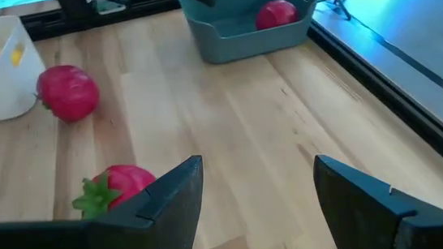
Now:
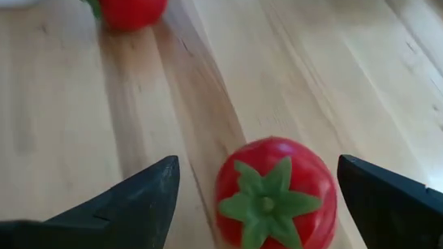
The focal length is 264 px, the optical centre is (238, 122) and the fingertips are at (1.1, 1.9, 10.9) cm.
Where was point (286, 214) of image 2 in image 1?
[106, 203]
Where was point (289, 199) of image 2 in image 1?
[108, 194]
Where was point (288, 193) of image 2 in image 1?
[107, 191]
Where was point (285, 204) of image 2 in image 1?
[106, 197]
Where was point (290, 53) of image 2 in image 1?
[183, 113]
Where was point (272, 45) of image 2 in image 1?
[170, 110]
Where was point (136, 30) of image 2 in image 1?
[78, 118]
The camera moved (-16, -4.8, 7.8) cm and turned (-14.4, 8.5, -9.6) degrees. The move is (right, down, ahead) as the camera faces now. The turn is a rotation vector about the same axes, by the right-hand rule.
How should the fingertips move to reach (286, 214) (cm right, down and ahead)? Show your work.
Same point in image 1: (106, 203)
Lens distortion: small
Corrected for the turn = (106, 203) rotated by (14.4, -8.5, 9.6) degrees = (52, 111)
Disparity in x = 52 - 286 = -234 px
Pixels from centre = 52 - 238 = -186 px
Depth = (focal length * move right - pixels from centre * move ahead) / disparity = (264 * (-16) - (-186) * 7.8) / (-234) = (-4224 - (-1450.8)) / (-234) = -2773.2 / (-234) = 11.9 cm
Right of the camera = (x - centre x) * depth / focal length = (286 - 238) * 11.9 / 264 = 2.2 cm
Down from the camera = (y - centre y) * depth / focal length = (214 - 122) * 11.9 / 264 = 4.1 cm
Offset = (right, down, depth) - fingertips = (2.2, 4.1, 11.9) - (1.1, 1.9, 10.9) = (1.1, 2.2, 1.0) cm
Between the fingers? no
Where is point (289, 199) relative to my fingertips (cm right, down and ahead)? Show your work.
Same point in image 1: (108, 194)
Lens distortion: small
Corrected for the turn = (108, 194) rotated by (14.4, -8.5, 9.6) degrees = (54, 102)
Disparity in x = 54 - 289 = -235 px
Pixels from centre = 54 - 238 = -184 px
Depth = (focal length * move right - pixels from centre * move ahead) / disparity = (264 * (-16) - (-184) * 7.8) / (-235) = (-4224 - (-1435.2)) / (-235) = -2788.8 / (-235) = 11.9 cm
Right of the camera = (x - centre x) * depth / focal length = (289 - 238) * 11.9 / 264 = 2.3 cm
Down from the camera = (y - centre y) * depth / focal length = (199 - 122) * 11.9 / 264 = 3.5 cm
Offset = (right, down, depth) - fingertips = (2.3, 3.5, 11.9) - (1.1, 1.9, 10.9) = (1.2, 1.6, 1.0) cm
Between the fingers? no
